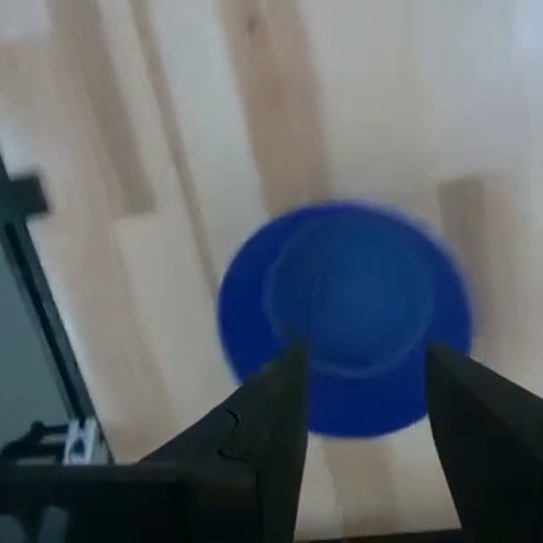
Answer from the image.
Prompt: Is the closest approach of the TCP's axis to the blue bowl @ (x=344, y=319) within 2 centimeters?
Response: No.

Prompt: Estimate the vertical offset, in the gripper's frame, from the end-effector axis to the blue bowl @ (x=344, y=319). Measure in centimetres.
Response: Go 5.9 centimeters down.

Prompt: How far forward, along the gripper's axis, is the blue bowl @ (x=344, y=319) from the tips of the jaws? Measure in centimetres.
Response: 13.9 centimeters from the fingertips.

